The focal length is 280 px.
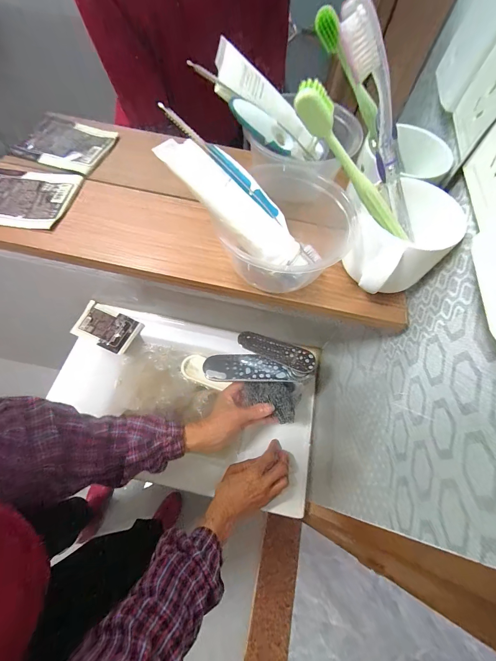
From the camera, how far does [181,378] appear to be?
0.578 meters

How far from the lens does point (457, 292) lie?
0.694 feet

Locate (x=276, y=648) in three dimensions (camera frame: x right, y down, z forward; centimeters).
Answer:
(9.2, 102.8, 89.5)

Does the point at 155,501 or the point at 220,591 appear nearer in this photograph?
the point at 220,591

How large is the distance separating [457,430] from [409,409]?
6.0cm

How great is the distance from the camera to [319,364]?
56.8 cm

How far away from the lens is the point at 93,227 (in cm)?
27.7

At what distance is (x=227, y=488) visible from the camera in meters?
0.432

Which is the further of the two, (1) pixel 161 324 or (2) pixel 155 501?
(2) pixel 155 501

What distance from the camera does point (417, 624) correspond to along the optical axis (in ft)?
3.039

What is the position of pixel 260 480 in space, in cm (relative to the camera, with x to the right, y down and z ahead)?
(2.0, 23.7, 43.7)

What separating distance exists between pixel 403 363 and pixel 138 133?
0.406 metres

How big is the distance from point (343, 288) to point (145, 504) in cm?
115.9

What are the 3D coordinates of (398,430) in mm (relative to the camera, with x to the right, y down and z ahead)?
(137, 90, 251)

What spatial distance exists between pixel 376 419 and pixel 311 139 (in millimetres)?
304

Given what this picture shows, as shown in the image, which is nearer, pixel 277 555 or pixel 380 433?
pixel 380 433

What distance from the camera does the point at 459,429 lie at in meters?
0.182

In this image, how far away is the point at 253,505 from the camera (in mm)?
428

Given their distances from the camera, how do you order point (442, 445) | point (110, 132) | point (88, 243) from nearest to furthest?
1. point (442, 445)
2. point (88, 243)
3. point (110, 132)

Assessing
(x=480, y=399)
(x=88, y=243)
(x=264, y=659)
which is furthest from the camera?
(x=264, y=659)

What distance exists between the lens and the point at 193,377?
58.6cm

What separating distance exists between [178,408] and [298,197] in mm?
443

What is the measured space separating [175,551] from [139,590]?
5.6 centimetres
